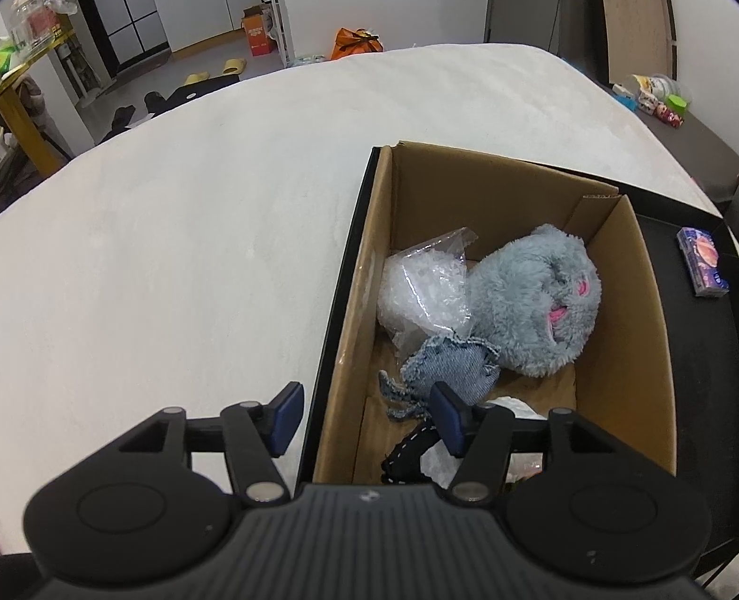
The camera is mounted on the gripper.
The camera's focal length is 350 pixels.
- Tell me whether the surface at (305, 246) is closer to the camera than the surface at (575, 93). True or false?
= True.
- Tell me whether the surface at (646, 298) is closer to the camera than the surface at (493, 433). True or false?
= False.
- Tell me whether the surface at (517, 345) is closer to the camera than the surface at (379, 69). True or false?
= True.
- How far do you reckon the surface at (305, 246) is from the surface at (517, 345), in millimeters? No need to be exact. Leave out the unit.
= 183
- The surface at (494, 376) — depth, in millimeters? No need to be exact. Leave out the unit.
= 175
